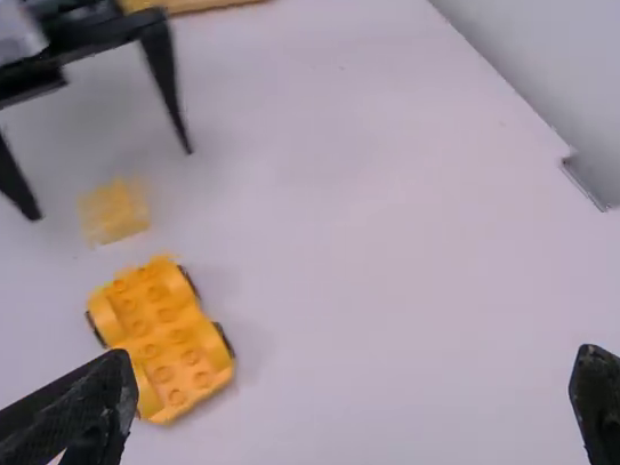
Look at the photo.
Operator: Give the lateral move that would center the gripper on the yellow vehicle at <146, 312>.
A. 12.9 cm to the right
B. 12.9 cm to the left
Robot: B.
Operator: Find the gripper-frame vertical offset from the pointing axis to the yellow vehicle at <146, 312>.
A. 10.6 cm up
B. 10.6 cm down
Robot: B.
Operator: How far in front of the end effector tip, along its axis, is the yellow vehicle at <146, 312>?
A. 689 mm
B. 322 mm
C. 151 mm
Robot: C.
